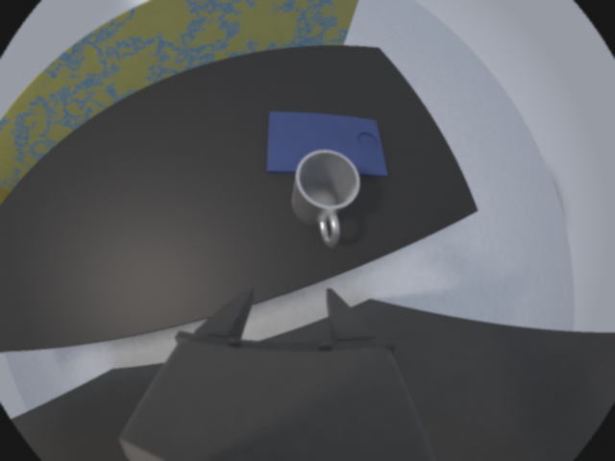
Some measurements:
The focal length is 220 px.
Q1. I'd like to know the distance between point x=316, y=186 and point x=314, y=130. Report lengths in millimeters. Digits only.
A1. 105

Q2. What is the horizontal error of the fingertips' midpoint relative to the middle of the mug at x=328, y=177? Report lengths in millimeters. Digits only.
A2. 126

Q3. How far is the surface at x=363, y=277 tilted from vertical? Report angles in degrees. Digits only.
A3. 90

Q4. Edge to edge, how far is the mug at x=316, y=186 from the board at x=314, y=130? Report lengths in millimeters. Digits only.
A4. 14

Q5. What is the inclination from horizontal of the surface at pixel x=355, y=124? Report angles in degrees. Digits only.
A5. 0

